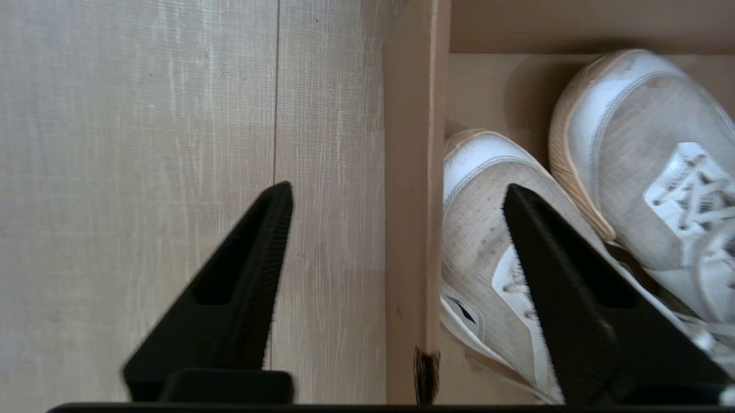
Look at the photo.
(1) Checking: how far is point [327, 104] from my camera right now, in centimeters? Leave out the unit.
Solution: 26.5
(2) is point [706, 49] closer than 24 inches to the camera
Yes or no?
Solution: yes
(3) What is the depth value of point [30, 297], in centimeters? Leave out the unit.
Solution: 26.9
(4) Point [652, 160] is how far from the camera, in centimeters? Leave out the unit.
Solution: 22.4
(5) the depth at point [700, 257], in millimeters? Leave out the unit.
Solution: 229
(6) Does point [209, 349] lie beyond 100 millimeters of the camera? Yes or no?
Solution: no
